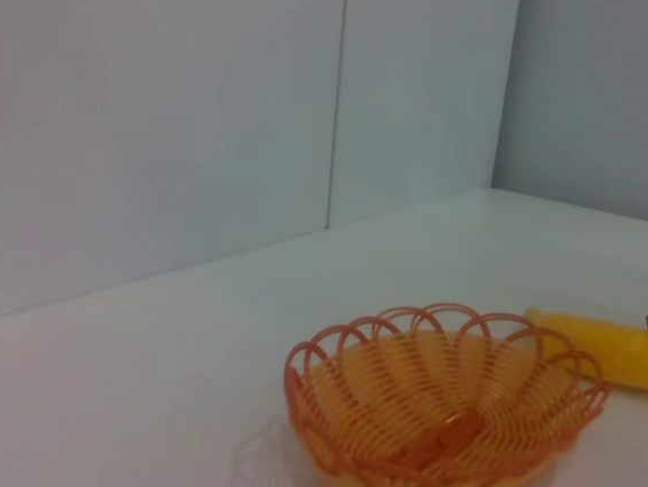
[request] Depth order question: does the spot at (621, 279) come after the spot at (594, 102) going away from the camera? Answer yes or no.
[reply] No
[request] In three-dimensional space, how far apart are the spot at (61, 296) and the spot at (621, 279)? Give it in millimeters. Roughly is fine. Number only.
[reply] 464
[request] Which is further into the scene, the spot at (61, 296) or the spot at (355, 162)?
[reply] spot at (355, 162)
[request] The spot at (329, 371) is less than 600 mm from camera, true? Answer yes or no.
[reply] Yes
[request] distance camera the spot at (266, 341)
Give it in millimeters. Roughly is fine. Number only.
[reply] 452
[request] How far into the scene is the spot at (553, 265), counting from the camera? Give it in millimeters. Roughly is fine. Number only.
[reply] 640
